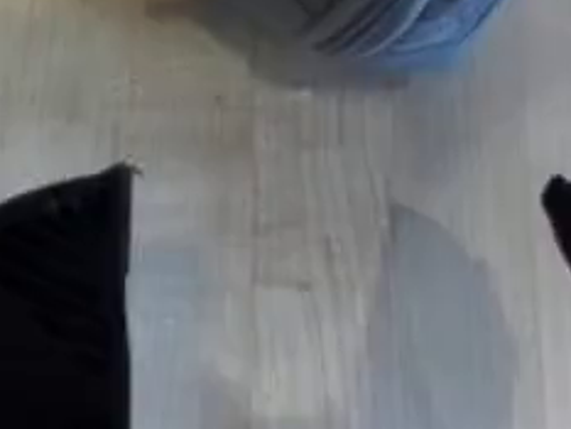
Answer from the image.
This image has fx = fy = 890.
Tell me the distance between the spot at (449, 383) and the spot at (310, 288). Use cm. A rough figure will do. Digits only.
5

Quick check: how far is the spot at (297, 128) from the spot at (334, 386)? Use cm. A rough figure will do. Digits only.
8

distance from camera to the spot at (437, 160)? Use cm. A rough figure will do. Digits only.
29

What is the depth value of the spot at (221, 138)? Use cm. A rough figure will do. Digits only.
27

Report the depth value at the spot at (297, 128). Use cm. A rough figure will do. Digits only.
28

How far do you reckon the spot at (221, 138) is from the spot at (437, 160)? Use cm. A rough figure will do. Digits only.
7

